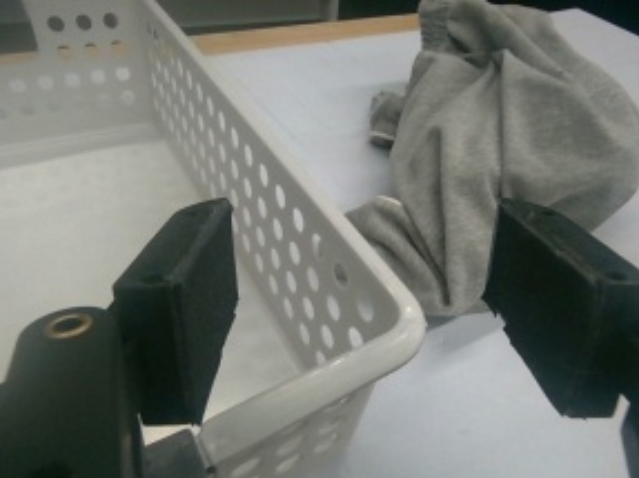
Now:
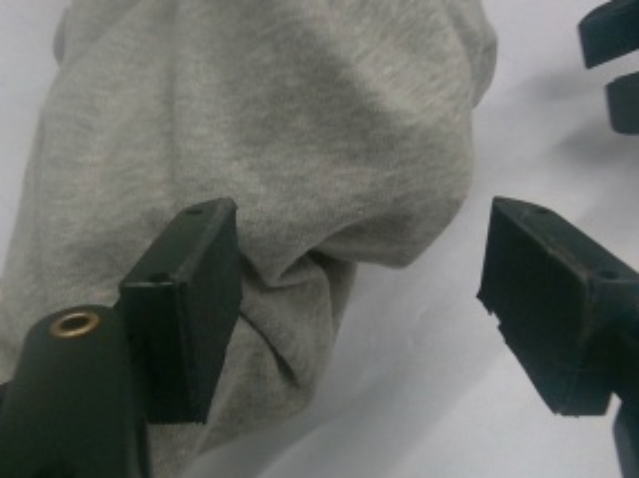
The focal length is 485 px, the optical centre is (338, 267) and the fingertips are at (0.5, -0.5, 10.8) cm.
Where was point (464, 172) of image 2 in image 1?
[637, 178]
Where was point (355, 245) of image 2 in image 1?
[575, 207]
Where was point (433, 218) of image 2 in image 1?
[620, 196]
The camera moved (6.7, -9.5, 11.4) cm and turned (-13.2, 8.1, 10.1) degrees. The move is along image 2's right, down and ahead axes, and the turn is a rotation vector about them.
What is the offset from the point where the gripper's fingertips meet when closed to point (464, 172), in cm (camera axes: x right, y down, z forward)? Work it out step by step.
In image 1: (637, 178)
Lens distortion: small
Without the rotation = (637, 178) rotated by (13.2, -8.1, -10.1) degrees = (540, 20)
Disparity in y = 20 - 172 = -152 px
Pixels from centre = 20 - 267 = -247 px
Depth = (focal length * move down - pixels from centre * move ahead) / disparity = (485 * (-9.5) - (-247) * 11.4) / (-152) = (-4607.5 - (-2815.8)) / (-152) = -1791.7 / (-152) = 11.8 cm
Right of the camera = (x - centre x) * depth / focal length = (464 - 338) * 11.8 / 485 = 3.1 cm
Down from the camera = (y - centre y) * depth / focal length = (172 - 267) * 11.8 / 485 = -2.3 cm
From the fingertips = (right, down, depth) - fingertips = (3.1, -2.3, 11.8) - (0.5, -0.5, 10.8) = (2.6, -1.8, 1.0) cm
Between the fingers? no
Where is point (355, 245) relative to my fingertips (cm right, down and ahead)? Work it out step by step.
In image 1: (575, 207)
Lens distortion: small
Without the rotation = (575, 207) rotated by (13.2, -8.1, -10.1) degrees = (484, 59)
Disparity in y = 59 - 245 = -186 px
Pixels from centre = 59 - 267 = -208 px
Depth = (focal length * move down - pixels from centre * move ahead) / disparity = (485 * (-9.5) - (-208) * 11.4) / (-186) = (-4607.5 - (-2371.2)) / (-186) = -2236.3 / (-186) = 12.0 cm
Right of the camera = (x - centre x) * depth / focal length = (355 - 338) * 12.0 / 485 = 0.4 cm
Down from the camera = (y - centre y) * depth / focal length = (245 - 267) * 12.0 / 485 = -0.5 cm
From the fingertips = (right, down, depth) - fingertips = (0.4, -0.5, 12.0) - (0.5, -0.5, 10.8) = (-0.1, 0.0, 1.2) cm
Between the fingers? maybe
